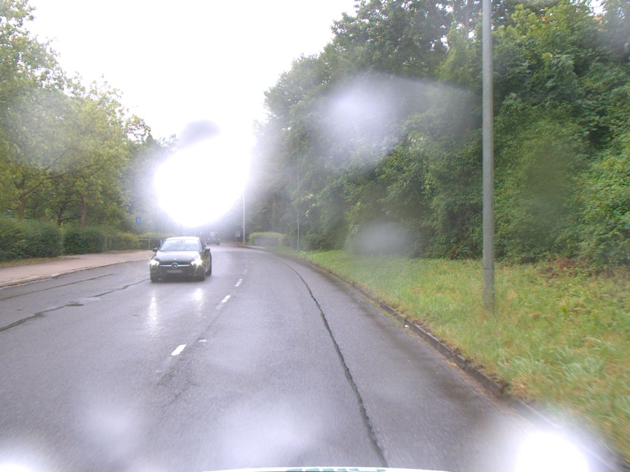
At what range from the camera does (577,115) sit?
63.6ft

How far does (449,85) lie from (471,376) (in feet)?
49.2

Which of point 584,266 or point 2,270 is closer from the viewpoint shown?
point 584,266

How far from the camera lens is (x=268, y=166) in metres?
57.1

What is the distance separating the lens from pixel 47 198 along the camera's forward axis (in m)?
46.5

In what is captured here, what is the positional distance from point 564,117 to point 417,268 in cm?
617

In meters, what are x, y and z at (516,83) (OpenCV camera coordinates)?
(6.29, -4.54, 19.98)

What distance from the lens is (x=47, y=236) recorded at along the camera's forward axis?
118 ft

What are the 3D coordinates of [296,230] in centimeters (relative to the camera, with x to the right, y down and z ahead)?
(-155, -43, 5235)

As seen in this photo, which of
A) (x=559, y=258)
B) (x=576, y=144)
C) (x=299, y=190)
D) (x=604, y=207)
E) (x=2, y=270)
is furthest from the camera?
(x=299, y=190)

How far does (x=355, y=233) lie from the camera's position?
31.9m

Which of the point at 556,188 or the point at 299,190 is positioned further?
the point at 299,190

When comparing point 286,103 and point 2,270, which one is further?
point 286,103

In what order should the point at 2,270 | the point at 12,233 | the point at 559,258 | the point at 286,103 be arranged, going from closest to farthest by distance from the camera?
the point at 559,258, the point at 2,270, the point at 12,233, the point at 286,103

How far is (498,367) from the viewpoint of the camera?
6640 millimetres

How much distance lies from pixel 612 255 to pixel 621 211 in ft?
3.06

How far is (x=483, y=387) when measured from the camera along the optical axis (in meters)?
6.67

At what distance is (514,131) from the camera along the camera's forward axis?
19741mm

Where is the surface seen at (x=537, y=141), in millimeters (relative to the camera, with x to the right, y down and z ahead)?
(6505, -2637, 18742)

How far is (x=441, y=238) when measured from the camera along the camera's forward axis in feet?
74.0

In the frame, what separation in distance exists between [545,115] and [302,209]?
26740mm

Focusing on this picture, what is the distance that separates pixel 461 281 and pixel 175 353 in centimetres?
803

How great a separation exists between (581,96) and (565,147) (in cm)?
231
